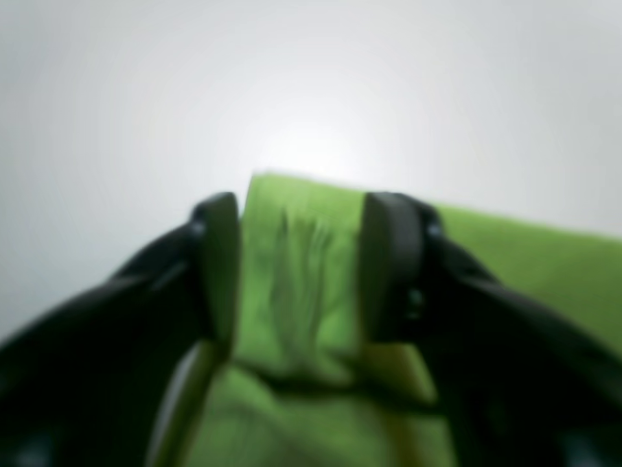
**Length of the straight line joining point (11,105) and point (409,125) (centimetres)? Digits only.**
19.1

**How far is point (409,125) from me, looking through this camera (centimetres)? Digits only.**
16.5

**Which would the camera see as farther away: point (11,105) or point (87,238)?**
point (11,105)

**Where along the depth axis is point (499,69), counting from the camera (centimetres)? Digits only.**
17.9

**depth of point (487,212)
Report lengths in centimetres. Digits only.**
15.0

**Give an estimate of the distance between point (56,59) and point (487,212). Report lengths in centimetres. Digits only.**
22.1

